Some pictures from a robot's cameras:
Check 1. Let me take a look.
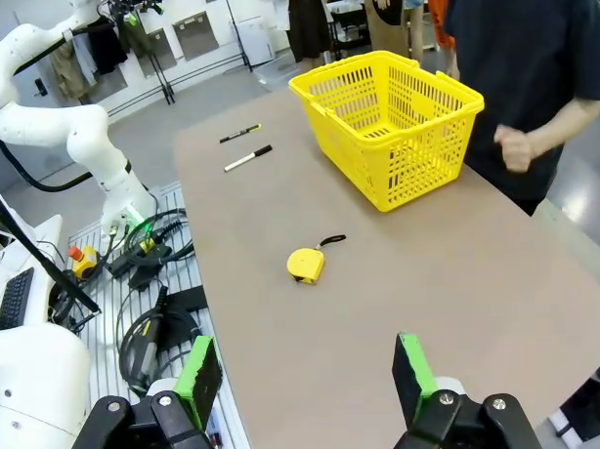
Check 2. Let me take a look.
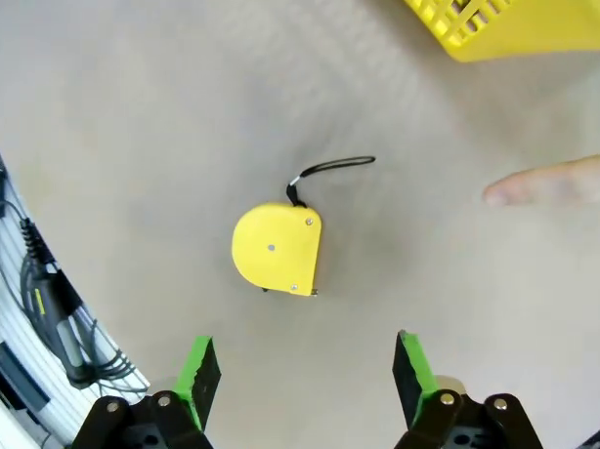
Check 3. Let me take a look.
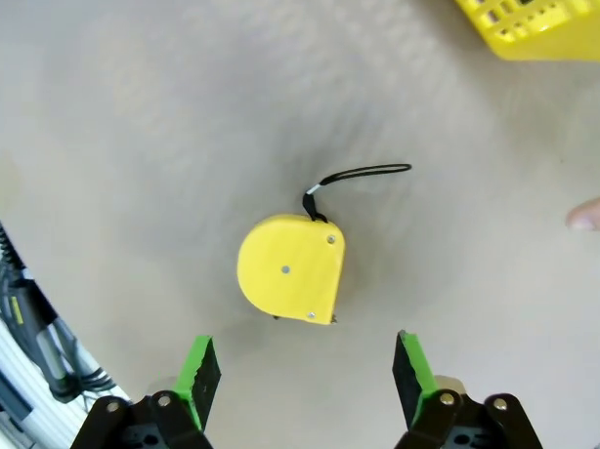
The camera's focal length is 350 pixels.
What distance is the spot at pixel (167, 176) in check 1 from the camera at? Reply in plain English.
Relative to the camera, the spot at pixel (167, 176) in check 1 sits at a depth of 106.2 inches.

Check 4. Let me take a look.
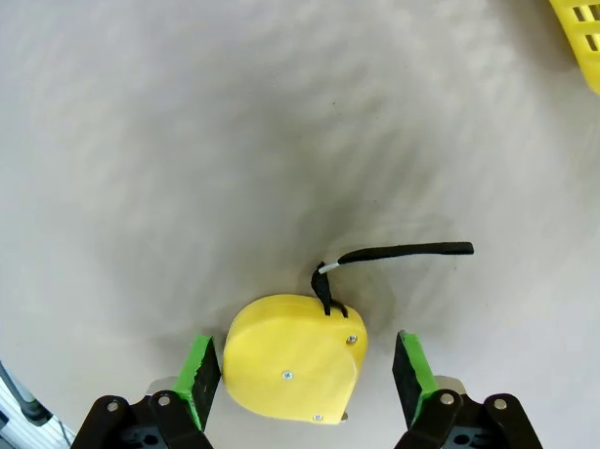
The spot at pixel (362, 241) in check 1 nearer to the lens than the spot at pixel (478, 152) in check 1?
yes

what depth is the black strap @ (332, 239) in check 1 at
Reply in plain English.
The distance from the camera to the black strap @ (332, 239) in check 1 is 24.9 inches.

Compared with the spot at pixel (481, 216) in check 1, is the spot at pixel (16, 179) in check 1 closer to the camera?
no

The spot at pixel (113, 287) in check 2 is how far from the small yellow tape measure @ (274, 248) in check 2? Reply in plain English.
The direct distance between the small yellow tape measure @ (274, 248) in check 2 and the spot at pixel (113, 287) in check 2 works out to 6.0 inches.

